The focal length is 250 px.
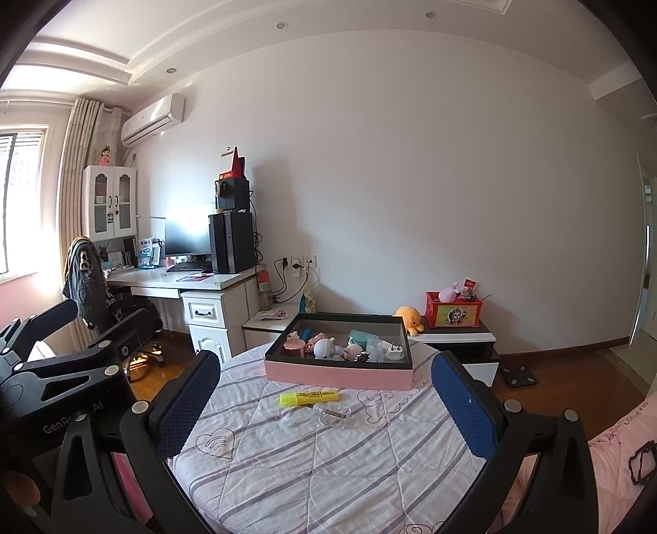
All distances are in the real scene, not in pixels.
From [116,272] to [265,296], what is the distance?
4.771 ft

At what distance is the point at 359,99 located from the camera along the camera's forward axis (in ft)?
4.532

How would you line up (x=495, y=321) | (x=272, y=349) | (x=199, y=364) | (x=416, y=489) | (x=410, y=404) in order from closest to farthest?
(x=199, y=364) < (x=416, y=489) < (x=410, y=404) < (x=272, y=349) < (x=495, y=321)

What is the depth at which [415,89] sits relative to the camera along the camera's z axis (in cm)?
128.2

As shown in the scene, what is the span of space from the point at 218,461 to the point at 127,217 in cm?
253.3

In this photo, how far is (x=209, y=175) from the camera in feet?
5.588

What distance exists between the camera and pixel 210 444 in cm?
28.7

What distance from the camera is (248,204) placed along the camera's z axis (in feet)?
5.127

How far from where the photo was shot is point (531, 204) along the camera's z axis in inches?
49.77

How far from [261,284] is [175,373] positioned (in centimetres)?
97.7

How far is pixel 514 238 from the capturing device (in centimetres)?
134.7

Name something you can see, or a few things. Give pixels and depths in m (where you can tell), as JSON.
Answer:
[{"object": "small clear case", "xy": [332, 414]}, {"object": "yellow highlighter", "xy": [309, 397], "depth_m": 0.401}, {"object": "white desk", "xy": [173, 282], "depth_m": 1.320}, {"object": "orange plush", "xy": [408, 318]}, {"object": "round table", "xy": [320, 472], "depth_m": 0.254}, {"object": "low cabinet", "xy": [455, 339], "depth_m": 1.217}]

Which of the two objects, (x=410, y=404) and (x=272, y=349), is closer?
(x=410, y=404)

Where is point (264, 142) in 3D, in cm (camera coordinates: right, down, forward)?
(-42.1, -98.5, 157.0)

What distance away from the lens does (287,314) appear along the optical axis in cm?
153.1

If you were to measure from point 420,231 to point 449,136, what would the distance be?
0.690 metres

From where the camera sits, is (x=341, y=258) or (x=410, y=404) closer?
(x=410, y=404)

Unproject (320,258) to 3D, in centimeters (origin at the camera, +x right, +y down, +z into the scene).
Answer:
(-2.6, -14.5, 165.3)
